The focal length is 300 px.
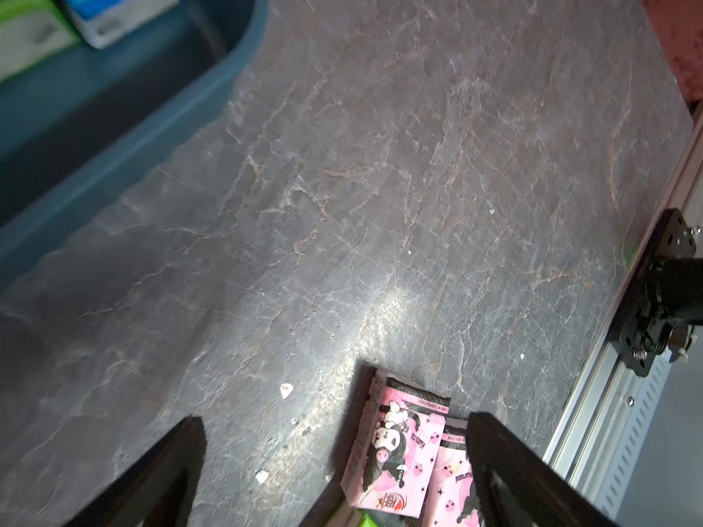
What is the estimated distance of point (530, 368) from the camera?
283mm

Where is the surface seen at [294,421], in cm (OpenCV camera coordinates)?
(-3.6, 9.3, 18.7)

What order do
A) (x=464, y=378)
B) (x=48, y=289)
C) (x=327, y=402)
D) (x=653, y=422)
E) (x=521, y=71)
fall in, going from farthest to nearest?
(x=653, y=422)
(x=521, y=71)
(x=464, y=378)
(x=327, y=402)
(x=48, y=289)

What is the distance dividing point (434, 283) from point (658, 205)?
0.37 metres

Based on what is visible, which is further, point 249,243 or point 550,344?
point 550,344

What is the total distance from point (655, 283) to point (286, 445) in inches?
16.63

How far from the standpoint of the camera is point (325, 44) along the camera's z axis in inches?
8.07

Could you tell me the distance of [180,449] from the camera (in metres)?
0.08

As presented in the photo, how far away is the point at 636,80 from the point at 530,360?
1.188 ft

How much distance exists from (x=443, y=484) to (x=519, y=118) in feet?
0.97

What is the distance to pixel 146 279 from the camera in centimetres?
15.5

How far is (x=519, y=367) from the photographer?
277 millimetres

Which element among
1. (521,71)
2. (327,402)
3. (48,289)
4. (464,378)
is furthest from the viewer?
(521,71)

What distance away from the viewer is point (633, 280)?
0.36 m

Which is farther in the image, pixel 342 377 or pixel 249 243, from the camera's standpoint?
pixel 342 377

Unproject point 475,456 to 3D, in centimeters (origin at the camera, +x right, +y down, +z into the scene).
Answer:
(3.8, 5.5, 9.4)

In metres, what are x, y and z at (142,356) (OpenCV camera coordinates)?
(-0.112, 0.047, 0.153)

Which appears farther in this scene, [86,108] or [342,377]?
[342,377]

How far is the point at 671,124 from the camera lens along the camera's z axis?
417 mm

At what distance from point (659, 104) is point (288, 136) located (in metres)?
0.50

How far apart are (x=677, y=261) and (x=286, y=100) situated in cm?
44.3

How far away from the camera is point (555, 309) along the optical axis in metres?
0.30

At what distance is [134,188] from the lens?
15.4 centimetres
